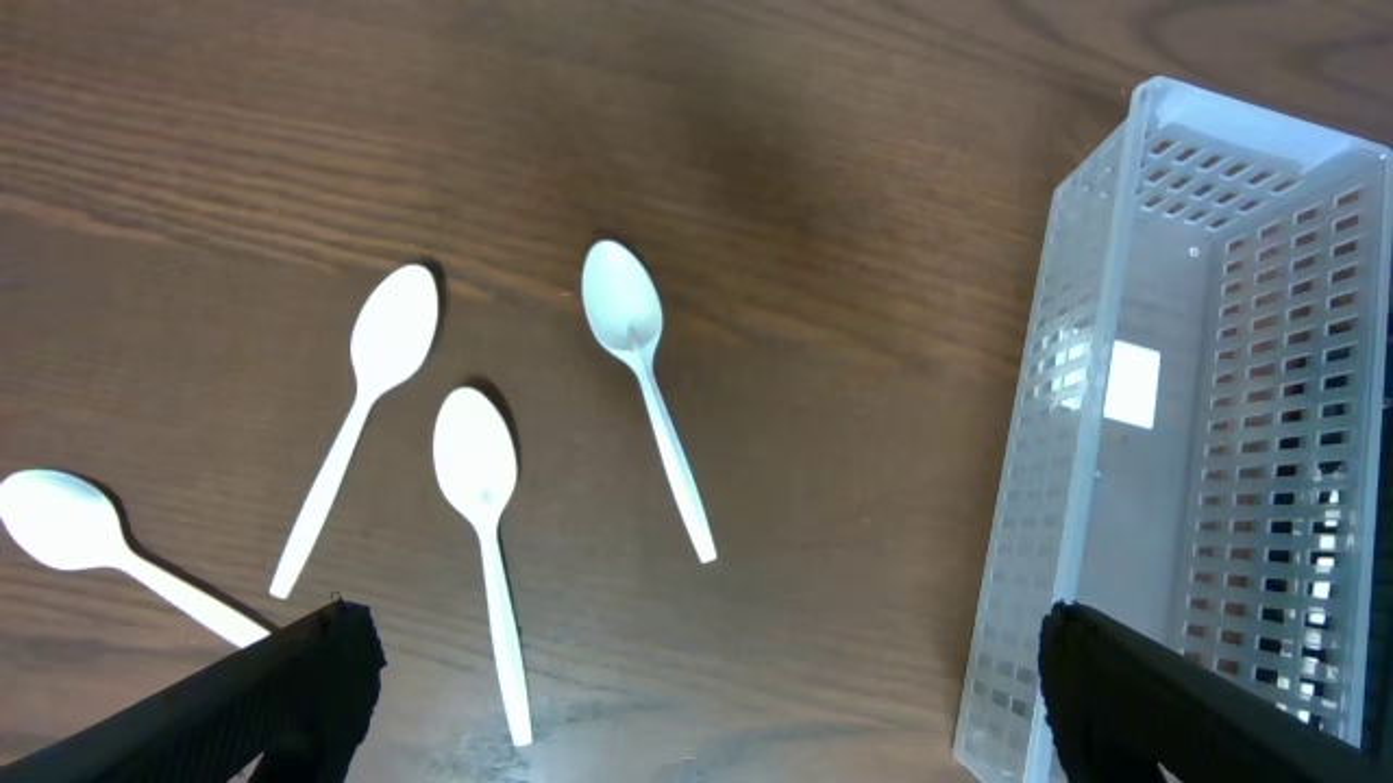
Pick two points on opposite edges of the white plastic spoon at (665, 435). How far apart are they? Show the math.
Actual size ≈ 17.2 cm
Edges: (600, 241), (708, 563)
Size in pixels = sqrt((708 - 600)^2 + (563 - 241)^2) = 340 px
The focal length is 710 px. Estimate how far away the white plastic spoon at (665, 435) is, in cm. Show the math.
Distance from the camera = focal length * actual size / size in pixels = 710 * 17.2 / 340 = 35.9 cm
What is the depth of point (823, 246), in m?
0.388
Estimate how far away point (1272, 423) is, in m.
0.344
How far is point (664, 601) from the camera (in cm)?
34.8
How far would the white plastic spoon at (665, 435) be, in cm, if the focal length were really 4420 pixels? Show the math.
Distance from the camera = focal length * actual size / size in pixels = 4420 * 17.2 / 340 = 223.6 cm
